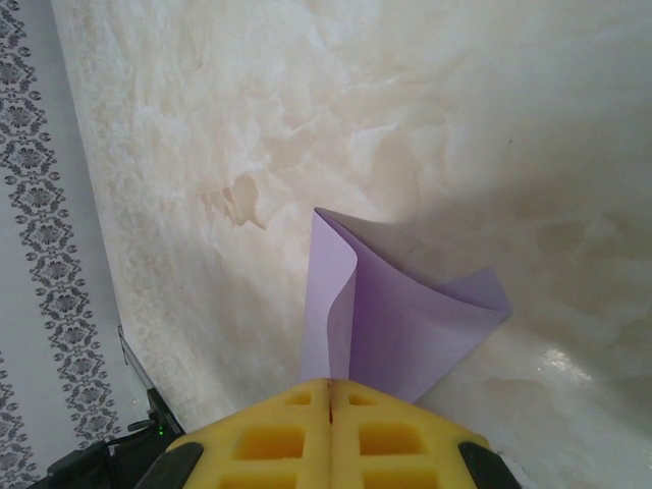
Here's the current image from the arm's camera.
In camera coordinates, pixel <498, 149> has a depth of 9.3 cm.
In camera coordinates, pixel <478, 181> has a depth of 9.9 cm.
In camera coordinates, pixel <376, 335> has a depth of 13.9 cm.
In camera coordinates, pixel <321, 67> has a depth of 13.5 cm.
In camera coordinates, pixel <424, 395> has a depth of 13.0 cm.
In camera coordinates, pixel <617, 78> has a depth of 7.2 cm.
